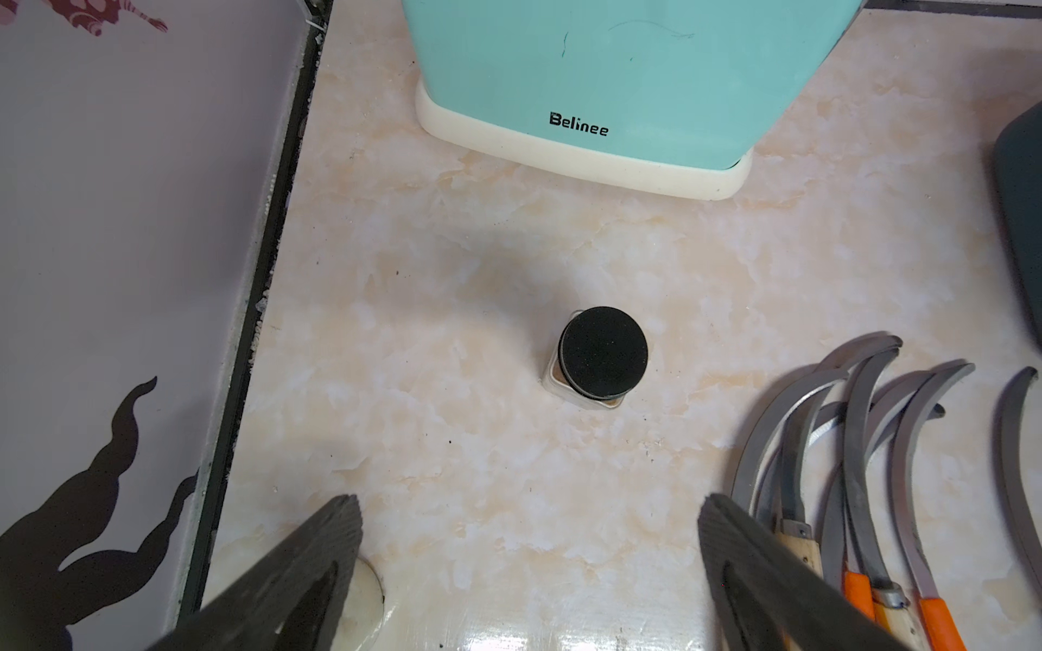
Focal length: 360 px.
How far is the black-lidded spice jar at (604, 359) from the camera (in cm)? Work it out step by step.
Actual size: about 4.2 cm
Edge pixels: (559, 338), (641, 377)
Apparent size = sqrt((641 - 559)^2 + (377 - 338)^2) = 91 px
Distance from the camera = focal length * actual size / apparent size = 360 * 4.2 / 91 = 16.6 cm
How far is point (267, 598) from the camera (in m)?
0.068
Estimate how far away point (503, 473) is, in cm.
25.6
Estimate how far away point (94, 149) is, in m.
0.216
